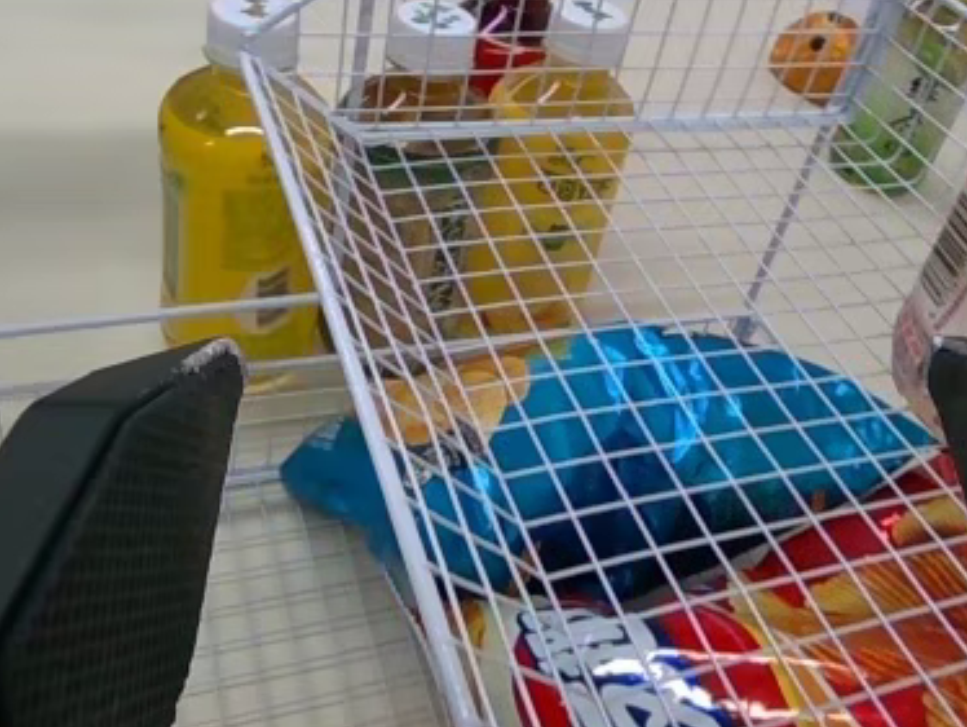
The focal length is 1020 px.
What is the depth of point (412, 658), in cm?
31.5
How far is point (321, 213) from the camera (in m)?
0.221
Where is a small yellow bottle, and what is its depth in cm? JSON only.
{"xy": [231, 234], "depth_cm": 34.5}
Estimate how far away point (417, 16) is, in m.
0.341
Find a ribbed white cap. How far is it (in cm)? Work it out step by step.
Location: (588, 32)
Endpoints: (553, 26), (627, 38)
Apparent size = √((627 − 553)² + (38 − 26)²) = 75 px
Real size ≈ 2.7 cm
Distance = focal length × real size ÷ apparent size = 1020 × 2.7 ÷ 75 = 36.7 cm
